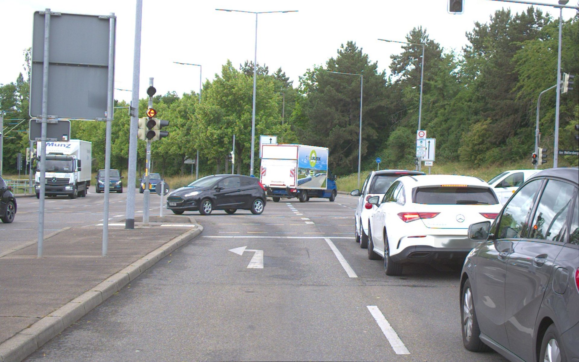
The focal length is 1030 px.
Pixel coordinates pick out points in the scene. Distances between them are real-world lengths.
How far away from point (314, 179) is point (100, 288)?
4805 cm

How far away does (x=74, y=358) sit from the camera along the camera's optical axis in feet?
26.7

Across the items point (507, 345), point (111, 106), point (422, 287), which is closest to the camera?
point (507, 345)

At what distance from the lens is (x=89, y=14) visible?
15727mm

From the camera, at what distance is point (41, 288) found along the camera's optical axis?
1164cm

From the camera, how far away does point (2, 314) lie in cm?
954

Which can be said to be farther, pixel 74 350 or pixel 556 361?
pixel 74 350

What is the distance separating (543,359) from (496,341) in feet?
5.27

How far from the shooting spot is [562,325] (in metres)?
5.48

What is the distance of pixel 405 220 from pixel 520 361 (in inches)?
284

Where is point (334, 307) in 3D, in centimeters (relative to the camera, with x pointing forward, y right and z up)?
(1143, 52, -143)

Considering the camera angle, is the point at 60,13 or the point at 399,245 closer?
the point at 399,245

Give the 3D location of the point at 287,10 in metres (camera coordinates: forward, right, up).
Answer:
(62.00, 0.02, 9.92)

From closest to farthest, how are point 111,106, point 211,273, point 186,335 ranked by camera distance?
point 186,335 < point 211,273 < point 111,106

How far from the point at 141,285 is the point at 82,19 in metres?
4.75

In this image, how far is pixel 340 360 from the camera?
827 cm

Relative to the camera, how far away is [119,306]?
36.9 ft

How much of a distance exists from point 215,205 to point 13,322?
2721 cm

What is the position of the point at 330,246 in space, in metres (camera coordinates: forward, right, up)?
(20.58, 0.85, -1.36)

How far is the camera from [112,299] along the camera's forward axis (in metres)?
11.5

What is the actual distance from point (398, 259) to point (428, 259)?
0.70m

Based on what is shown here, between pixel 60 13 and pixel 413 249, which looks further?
pixel 60 13

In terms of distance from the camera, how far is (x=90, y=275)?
13.0 m
